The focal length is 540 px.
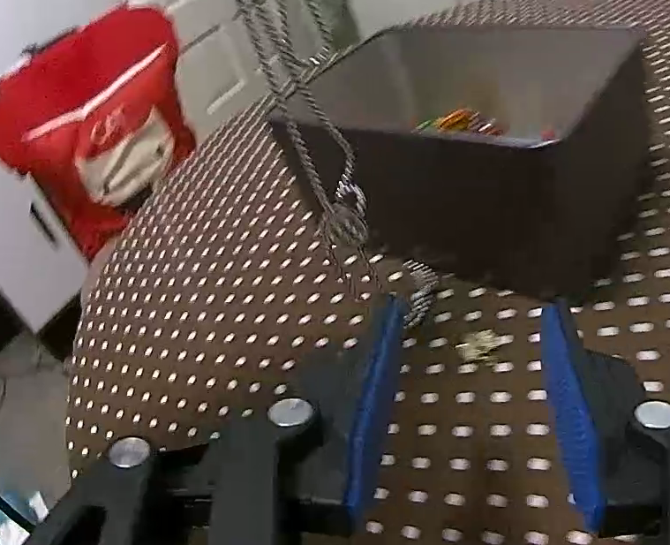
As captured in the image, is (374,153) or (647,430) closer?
(647,430)

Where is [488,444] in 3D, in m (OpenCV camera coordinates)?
(0.044, 0.054, 0.158)

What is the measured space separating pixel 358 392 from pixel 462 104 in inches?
8.29

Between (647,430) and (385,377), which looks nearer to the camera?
(647,430)

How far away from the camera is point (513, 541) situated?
133mm

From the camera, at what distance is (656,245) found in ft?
0.59

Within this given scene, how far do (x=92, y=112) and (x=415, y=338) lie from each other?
38.47 inches

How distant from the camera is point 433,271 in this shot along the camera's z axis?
21.8cm

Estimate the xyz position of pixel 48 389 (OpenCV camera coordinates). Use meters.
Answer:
(-0.890, 0.383, 1.483)

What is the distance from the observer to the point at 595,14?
353 mm

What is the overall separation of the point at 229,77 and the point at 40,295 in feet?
3.62

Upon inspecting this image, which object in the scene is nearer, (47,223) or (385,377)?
(385,377)

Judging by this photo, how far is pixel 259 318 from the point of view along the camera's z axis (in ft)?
0.80

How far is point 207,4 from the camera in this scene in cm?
186.1

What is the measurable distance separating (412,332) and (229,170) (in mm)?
216

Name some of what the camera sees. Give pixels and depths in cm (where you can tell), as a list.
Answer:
- chain [286,61]
- dark metal box [515,185]: 15.4 cm

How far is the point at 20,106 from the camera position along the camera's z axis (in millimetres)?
888

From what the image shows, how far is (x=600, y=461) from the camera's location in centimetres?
6.9
